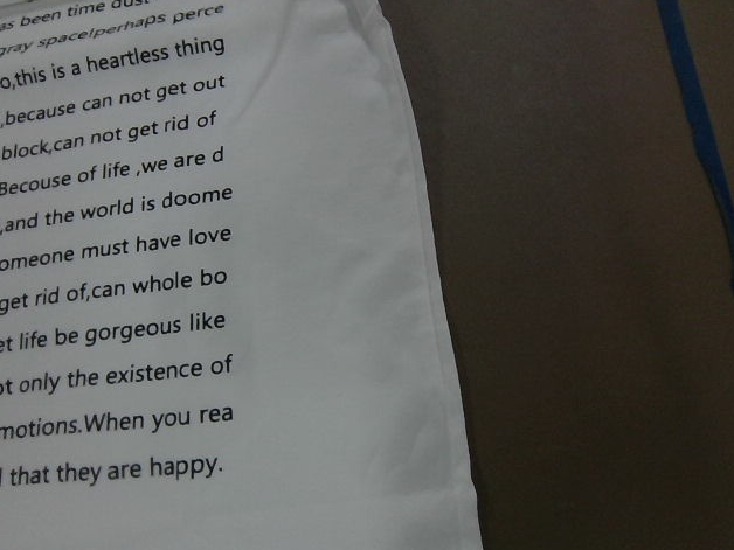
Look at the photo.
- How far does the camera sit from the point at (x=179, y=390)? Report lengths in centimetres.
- 26 cm
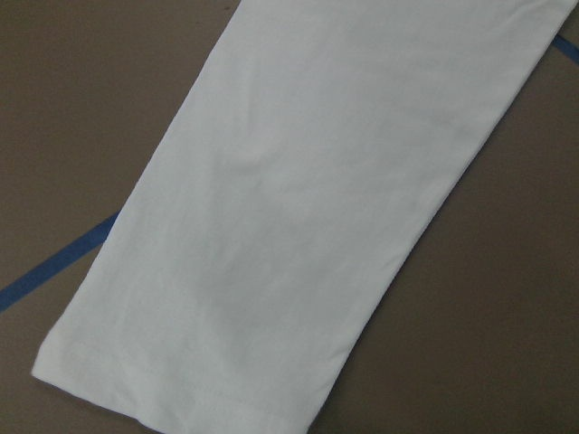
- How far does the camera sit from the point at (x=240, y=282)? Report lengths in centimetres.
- 21 cm
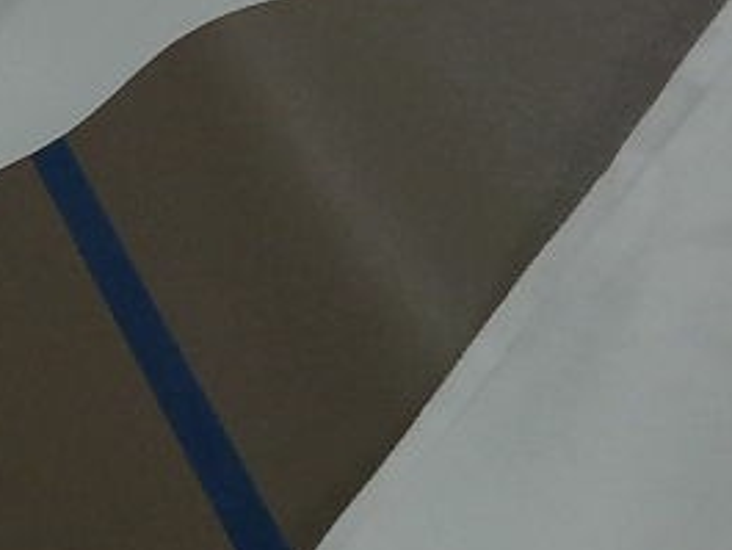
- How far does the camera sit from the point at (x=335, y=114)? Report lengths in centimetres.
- 32 cm
